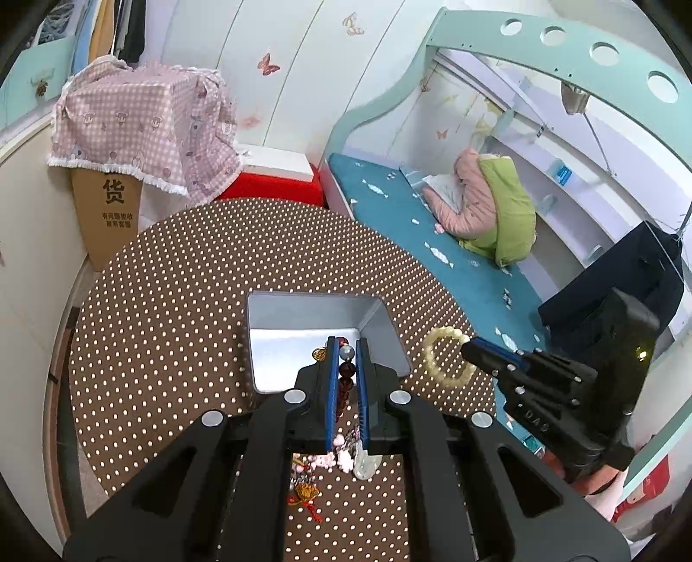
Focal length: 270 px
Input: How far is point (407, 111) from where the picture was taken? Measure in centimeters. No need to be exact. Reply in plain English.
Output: Roughly 142 cm from the viewpoint.
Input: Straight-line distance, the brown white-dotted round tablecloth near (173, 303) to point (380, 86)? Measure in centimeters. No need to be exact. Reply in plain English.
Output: Estimated: 159 cm.
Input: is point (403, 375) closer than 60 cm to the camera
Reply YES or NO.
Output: YES
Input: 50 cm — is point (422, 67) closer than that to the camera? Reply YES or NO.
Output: NO
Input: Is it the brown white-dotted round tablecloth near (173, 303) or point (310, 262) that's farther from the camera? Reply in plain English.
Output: Point (310, 262) is further.
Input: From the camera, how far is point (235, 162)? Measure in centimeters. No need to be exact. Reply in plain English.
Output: I'd estimate 113 cm.
